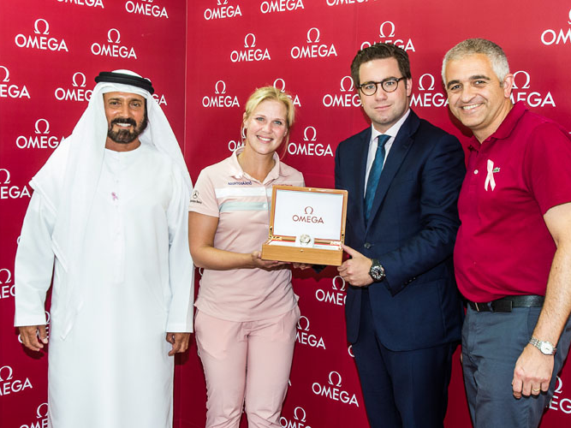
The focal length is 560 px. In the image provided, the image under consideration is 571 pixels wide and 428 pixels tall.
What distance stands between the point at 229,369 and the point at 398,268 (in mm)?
1087

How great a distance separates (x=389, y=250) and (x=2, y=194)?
2.26m

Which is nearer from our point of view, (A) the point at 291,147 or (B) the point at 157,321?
(B) the point at 157,321

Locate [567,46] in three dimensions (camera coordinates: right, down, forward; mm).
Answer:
(1269, -754, 2517)

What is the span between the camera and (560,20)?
8.31 feet

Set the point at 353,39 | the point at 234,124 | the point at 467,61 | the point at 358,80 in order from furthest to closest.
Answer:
the point at 234,124 → the point at 353,39 → the point at 358,80 → the point at 467,61

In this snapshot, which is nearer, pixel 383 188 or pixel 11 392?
pixel 383 188

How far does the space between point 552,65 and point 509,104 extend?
0.47 meters

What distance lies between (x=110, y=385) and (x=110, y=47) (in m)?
2.15

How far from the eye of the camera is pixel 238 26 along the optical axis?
389cm

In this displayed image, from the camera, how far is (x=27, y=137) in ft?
11.1

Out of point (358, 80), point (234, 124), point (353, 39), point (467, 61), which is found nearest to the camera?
point (467, 61)

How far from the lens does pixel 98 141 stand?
2847mm

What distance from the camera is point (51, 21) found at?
3.42m

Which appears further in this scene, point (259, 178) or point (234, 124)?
point (234, 124)

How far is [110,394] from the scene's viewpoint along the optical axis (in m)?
2.93

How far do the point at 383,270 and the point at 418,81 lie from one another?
3.81ft

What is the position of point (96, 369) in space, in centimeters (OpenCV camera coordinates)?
(-97, 80, 291)

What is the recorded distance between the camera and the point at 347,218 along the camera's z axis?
2706mm

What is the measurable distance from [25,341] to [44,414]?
0.91 m

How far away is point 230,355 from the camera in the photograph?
2908mm

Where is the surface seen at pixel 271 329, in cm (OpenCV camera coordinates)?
(-7, 60, 295)

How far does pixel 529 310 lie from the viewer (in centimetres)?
210
